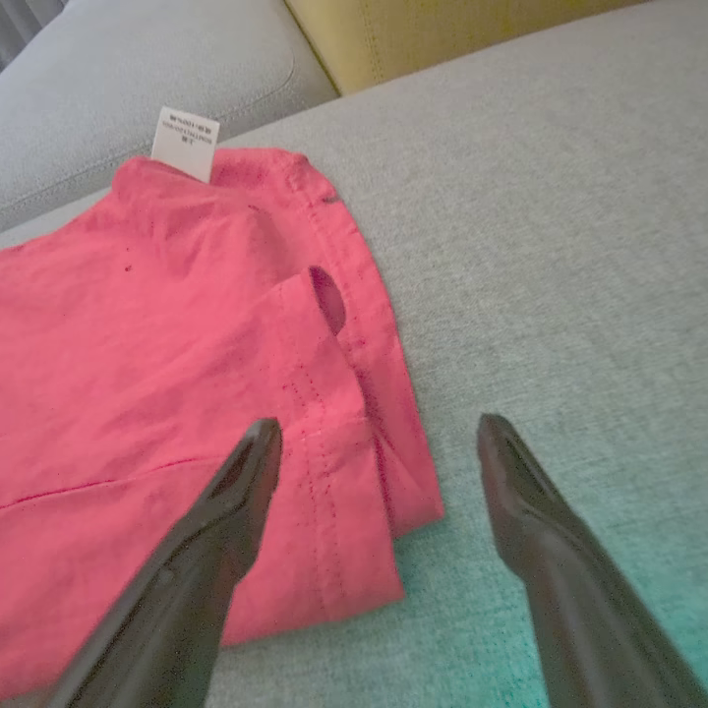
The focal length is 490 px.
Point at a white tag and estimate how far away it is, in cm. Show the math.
Location: (186, 136)
Edge pixels: (155, 136), (213, 152)
Apparent size = √((213 − 155)² + (152 − 136)²) = 60 px
Actual size ≈ 2.5 cm
Depth = focal length × actual size ÷ apparent size = 490 × 2.5 ÷ 60 = 20.4 cm
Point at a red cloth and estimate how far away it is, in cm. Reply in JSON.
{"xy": [81, 360], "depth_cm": 17.9}
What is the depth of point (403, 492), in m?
0.116
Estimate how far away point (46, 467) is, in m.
0.138
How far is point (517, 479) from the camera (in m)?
0.088
